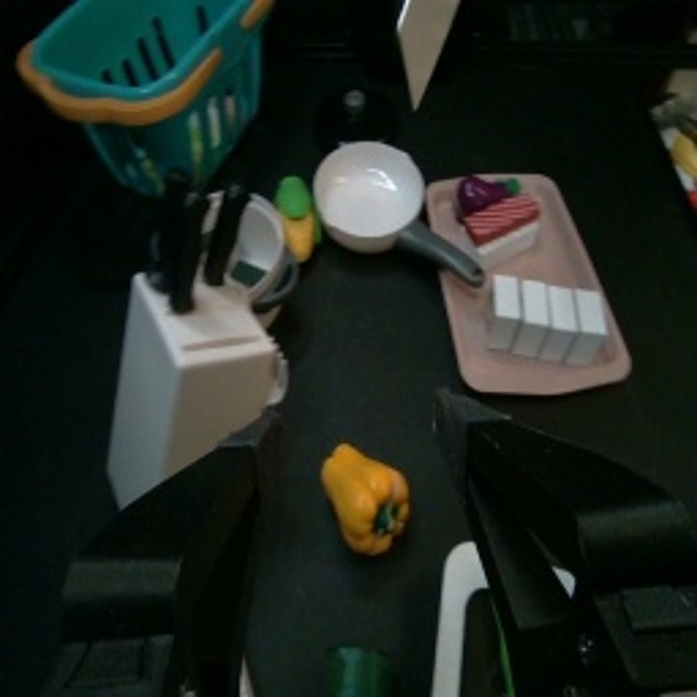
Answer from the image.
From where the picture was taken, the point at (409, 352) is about 15.7 inches away.
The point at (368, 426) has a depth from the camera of 14.4 inches.
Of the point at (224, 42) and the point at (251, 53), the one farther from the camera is the point at (251, 53).
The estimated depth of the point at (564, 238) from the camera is 18.2 inches.
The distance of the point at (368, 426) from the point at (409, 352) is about 2.8 inches.
